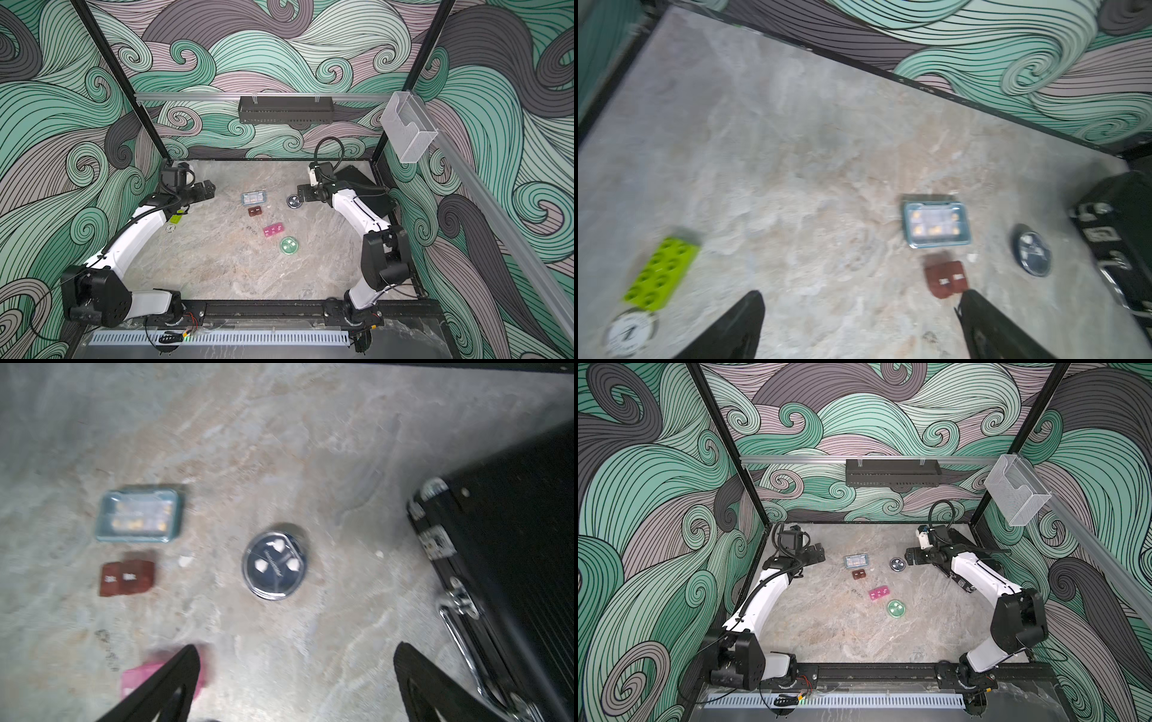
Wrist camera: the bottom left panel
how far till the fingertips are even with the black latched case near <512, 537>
The black latched case near <512, 537>: 9.2 cm.
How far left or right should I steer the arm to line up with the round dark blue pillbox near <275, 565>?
Probably 2.0 cm left.
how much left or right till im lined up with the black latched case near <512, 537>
Something like 18.6 cm right.
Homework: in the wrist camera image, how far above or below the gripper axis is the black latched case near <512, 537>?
Jog 1.5 cm up.
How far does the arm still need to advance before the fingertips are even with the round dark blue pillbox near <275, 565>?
That'd be 14.7 cm.
